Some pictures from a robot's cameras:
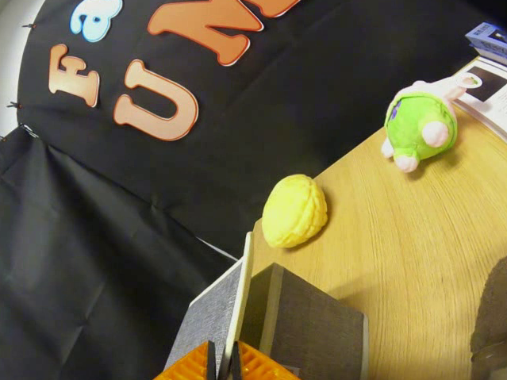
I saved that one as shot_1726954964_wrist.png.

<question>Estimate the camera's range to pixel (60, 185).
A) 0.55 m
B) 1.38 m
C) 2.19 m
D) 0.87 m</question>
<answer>D</answer>
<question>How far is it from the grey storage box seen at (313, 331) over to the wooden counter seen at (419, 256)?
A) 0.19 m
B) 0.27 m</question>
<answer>A</answer>
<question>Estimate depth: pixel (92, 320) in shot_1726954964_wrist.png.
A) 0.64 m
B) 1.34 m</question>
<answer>A</answer>
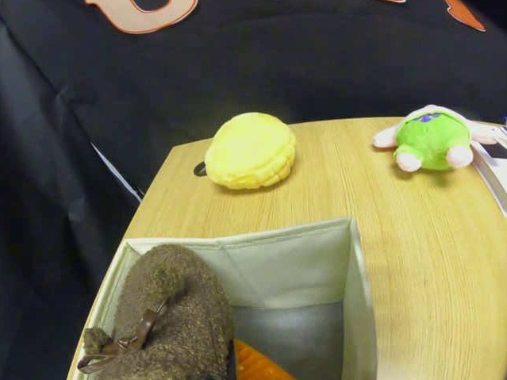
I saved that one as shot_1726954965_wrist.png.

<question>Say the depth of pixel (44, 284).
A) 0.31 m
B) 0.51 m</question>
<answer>B</answer>
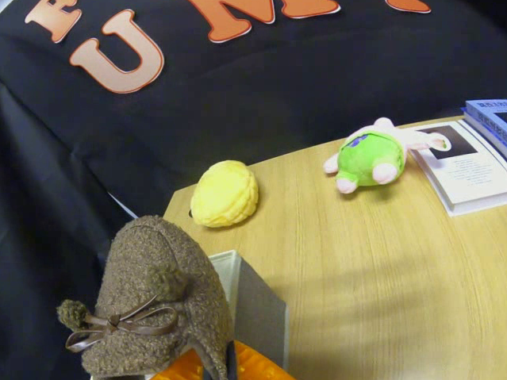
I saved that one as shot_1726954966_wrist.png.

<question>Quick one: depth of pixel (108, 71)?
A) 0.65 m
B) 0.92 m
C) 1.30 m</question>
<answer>A</answer>
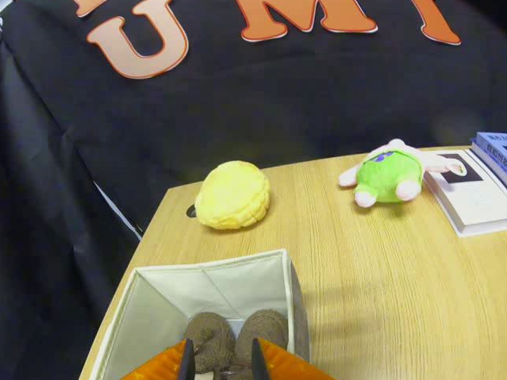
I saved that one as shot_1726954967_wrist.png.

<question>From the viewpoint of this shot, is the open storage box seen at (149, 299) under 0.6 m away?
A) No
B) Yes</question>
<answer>B</answer>
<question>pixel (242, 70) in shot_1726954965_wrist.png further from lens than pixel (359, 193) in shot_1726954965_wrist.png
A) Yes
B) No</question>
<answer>A</answer>
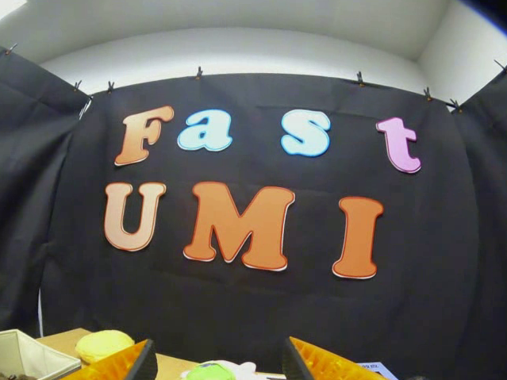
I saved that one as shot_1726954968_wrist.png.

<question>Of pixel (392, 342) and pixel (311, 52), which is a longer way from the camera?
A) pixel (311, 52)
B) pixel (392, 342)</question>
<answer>A</answer>
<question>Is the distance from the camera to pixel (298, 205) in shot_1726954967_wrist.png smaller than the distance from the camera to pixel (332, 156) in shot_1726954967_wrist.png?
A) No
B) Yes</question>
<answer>B</answer>
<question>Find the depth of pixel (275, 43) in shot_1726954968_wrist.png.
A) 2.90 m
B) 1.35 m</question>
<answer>B</answer>
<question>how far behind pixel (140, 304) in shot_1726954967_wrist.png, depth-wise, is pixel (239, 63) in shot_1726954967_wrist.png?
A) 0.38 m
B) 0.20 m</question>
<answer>A</answer>
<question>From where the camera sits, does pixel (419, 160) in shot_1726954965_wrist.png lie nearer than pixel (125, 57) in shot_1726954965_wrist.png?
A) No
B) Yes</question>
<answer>B</answer>
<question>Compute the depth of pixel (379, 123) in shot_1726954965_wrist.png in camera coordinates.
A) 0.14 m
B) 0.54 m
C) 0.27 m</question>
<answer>B</answer>
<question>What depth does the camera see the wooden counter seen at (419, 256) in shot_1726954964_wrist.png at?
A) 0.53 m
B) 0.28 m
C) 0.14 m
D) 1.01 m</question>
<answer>B</answer>
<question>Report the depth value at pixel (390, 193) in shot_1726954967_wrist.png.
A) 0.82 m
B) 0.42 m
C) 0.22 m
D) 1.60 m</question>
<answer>B</answer>
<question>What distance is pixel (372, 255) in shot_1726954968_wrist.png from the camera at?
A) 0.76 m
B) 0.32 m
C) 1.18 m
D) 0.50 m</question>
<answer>A</answer>
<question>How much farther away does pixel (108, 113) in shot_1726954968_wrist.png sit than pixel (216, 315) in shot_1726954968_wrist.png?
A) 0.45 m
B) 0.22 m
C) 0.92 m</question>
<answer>A</answer>
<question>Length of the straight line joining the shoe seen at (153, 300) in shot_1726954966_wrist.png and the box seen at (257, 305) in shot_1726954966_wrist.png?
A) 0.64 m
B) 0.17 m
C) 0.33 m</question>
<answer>B</answer>
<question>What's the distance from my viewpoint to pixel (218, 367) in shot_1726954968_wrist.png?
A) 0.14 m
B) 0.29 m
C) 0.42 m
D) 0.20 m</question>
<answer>C</answer>
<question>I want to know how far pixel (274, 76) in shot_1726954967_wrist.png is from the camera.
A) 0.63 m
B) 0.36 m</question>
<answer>A</answer>
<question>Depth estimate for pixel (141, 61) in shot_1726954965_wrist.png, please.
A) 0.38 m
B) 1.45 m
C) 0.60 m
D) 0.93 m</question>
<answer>C</answer>
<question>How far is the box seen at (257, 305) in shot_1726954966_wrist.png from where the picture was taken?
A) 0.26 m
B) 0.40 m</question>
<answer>A</answer>
